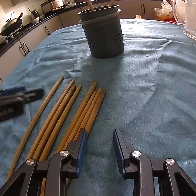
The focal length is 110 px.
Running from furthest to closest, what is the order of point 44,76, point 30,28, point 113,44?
1. point 30,28
2. point 44,76
3. point 113,44

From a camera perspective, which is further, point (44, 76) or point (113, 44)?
point (44, 76)

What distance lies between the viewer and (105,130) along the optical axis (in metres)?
0.14

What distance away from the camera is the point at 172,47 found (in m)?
0.21

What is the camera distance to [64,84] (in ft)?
0.67

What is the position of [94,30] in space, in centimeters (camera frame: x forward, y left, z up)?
(18.1, 0.7, 12.2)

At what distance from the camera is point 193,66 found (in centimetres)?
16.4

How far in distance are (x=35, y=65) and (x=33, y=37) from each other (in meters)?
1.03

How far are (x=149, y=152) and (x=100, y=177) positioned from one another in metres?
0.06

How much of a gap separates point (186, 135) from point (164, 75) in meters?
0.10

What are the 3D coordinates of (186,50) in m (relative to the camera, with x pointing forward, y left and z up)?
(0.197, -0.213, 0.118)

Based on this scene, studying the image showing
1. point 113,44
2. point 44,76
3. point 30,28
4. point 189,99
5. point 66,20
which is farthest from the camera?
point 66,20

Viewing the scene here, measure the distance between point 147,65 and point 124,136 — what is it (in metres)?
0.14

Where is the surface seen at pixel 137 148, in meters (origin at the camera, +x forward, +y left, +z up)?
(0.113, -0.045, -0.055)

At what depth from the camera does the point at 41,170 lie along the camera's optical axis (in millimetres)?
60

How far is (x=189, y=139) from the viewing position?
0.322 ft

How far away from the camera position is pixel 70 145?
89 millimetres

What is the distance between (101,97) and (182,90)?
128mm

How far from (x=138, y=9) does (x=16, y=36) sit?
1.35m

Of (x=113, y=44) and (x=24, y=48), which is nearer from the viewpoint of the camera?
(x=113, y=44)

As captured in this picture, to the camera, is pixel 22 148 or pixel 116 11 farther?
pixel 116 11

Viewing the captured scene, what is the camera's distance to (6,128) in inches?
6.78

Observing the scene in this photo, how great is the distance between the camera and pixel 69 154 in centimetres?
7.3
